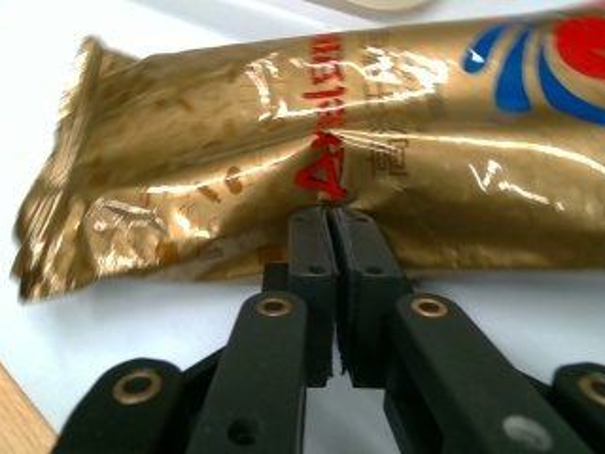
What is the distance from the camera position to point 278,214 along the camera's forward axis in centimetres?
9.2

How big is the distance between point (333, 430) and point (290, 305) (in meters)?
0.046

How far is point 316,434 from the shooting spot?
9.8cm

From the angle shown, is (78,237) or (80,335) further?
(80,335)

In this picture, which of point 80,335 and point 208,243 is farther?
point 80,335

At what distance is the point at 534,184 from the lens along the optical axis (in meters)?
0.079

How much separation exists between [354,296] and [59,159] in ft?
0.255

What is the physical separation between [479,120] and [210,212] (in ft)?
0.195

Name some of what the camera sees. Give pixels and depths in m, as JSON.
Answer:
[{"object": "foil", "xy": [365, 142], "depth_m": 0.087}]

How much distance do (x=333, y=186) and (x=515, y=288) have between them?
5.5 centimetres

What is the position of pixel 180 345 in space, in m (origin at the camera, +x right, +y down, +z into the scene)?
(-0.033, 0.032, 0.111)

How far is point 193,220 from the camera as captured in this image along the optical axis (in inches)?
3.49

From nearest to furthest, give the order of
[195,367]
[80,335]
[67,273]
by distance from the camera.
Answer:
[195,367] < [67,273] < [80,335]

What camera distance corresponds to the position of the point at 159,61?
0.114 m

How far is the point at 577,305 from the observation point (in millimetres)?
102

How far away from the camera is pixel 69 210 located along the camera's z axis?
0.298ft

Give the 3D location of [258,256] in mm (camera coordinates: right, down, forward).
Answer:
(-11, 7, 97)

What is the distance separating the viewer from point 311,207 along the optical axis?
0.093m
